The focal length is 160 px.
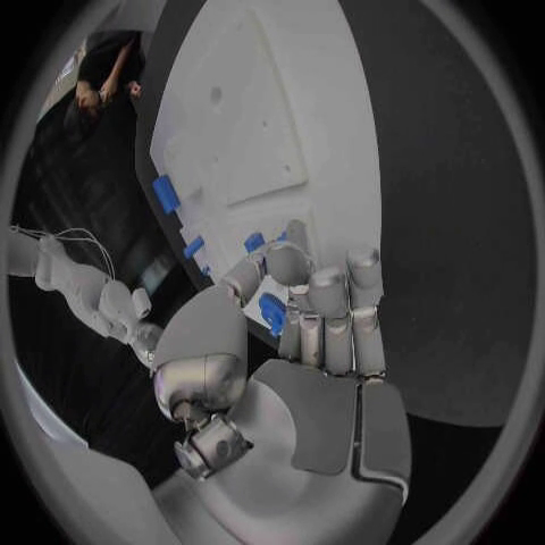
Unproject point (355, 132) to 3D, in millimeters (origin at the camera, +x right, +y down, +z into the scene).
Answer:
(47, -66, 69)

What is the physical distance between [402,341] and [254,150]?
0.213 m

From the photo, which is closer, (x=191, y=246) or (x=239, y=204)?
(x=239, y=204)

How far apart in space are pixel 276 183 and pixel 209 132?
88mm

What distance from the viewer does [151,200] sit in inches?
16.87

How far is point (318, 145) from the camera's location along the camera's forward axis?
8.7 centimetres

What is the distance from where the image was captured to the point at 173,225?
0.404 meters

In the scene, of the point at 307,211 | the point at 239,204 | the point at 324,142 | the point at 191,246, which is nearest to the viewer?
the point at 324,142

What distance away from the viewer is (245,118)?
0.094 meters

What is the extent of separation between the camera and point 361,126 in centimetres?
6.5

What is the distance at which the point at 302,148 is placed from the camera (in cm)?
9.3

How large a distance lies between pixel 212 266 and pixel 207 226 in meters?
0.087

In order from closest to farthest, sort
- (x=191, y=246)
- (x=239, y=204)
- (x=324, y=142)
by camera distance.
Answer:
1. (x=324, y=142)
2. (x=239, y=204)
3. (x=191, y=246)

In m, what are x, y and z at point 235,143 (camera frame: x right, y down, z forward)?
(-0.034, -0.089, 0.113)

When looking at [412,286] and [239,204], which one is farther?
[239,204]

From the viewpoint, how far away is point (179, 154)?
0.530 feet

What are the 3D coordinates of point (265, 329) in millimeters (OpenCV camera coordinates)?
(-28, 124, 407)

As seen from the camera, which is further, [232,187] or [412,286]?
[232,187]

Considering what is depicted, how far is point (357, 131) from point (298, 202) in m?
0.064

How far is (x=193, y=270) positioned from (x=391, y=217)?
597 millimetres

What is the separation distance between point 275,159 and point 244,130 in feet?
0.110

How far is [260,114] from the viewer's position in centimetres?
8.7

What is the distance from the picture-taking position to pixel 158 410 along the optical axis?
645mm
